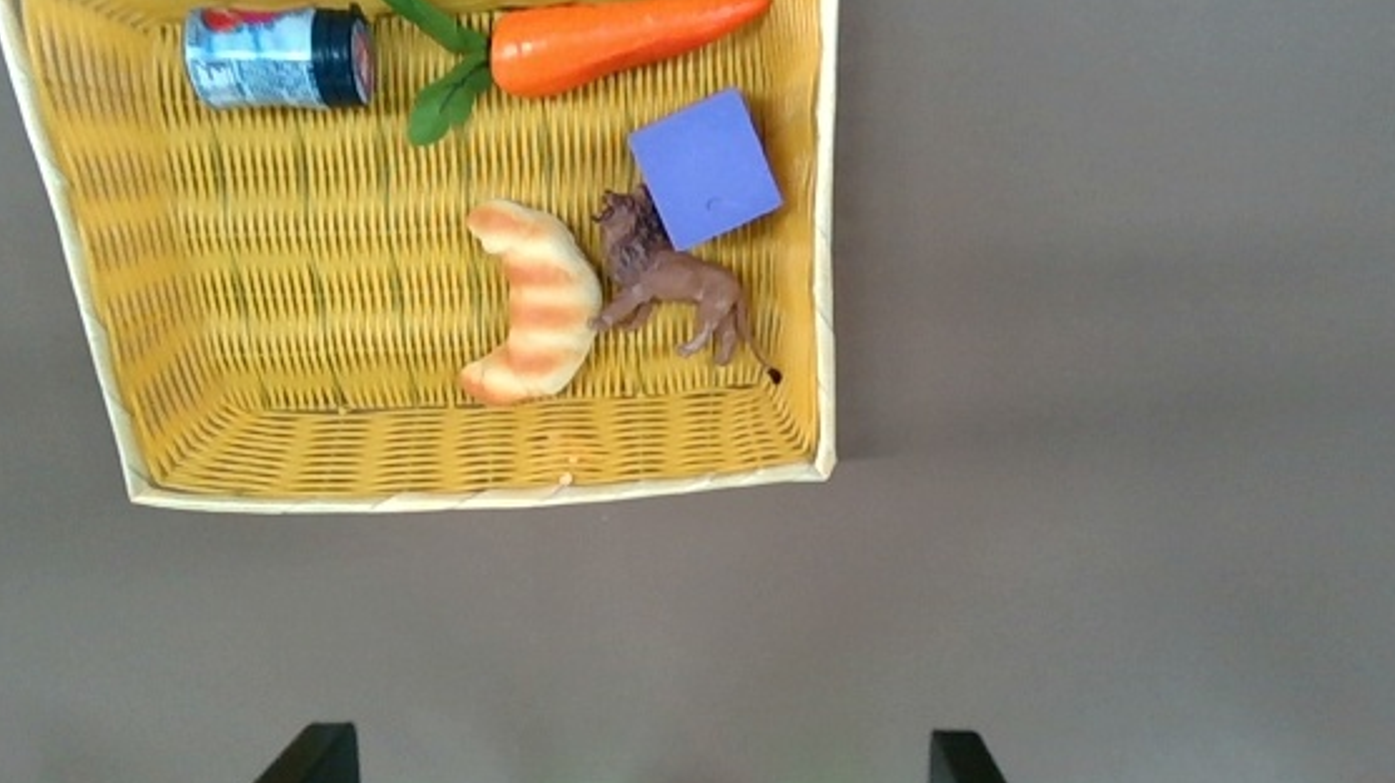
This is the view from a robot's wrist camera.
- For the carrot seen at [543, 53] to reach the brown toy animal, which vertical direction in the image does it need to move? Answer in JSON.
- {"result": "down"}
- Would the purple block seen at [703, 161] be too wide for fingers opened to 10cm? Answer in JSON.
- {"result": false}
